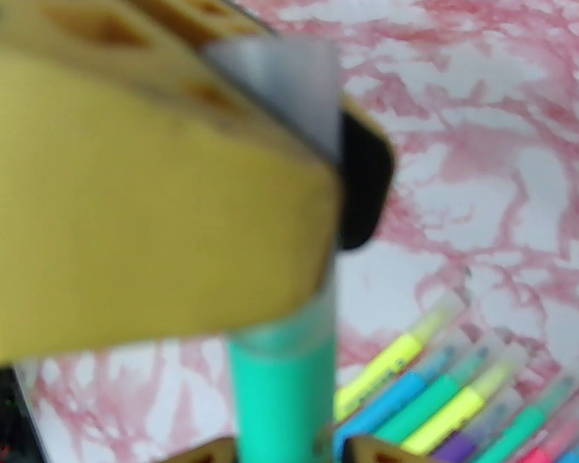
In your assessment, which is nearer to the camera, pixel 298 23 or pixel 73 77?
pixel 73 77

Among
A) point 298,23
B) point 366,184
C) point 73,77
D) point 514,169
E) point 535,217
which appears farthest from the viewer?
point 298,23

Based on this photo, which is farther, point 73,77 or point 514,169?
point 514,169

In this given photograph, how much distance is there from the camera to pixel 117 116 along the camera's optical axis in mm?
32

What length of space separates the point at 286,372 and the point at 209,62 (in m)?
0.047

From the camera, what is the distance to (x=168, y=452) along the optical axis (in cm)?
29.8

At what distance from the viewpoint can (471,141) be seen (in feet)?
1.017

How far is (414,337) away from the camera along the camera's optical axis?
0.255 metres

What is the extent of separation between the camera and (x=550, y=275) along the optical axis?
0.243m

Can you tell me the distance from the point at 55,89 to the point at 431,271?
0.275 m

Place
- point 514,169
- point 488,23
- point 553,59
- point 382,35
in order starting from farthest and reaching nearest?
point 382,35
point 488,23
point 553,59
point 514,169

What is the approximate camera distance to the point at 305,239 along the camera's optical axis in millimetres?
43

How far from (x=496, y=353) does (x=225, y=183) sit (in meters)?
0.237

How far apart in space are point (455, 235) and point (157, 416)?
24.8 centimetres

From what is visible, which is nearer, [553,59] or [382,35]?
[553,59]

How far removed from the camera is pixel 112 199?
3.5 centimetres

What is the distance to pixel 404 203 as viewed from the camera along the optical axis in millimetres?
312

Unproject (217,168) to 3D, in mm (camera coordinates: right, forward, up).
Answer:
(-6, 37, 5)

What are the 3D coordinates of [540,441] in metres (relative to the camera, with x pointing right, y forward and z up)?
(0.132, 0.198, -0.111)

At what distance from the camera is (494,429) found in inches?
8.30

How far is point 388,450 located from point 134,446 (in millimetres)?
299

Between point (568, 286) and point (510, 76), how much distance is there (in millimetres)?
177

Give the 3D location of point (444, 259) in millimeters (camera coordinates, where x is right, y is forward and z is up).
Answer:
(97, 280, -17)
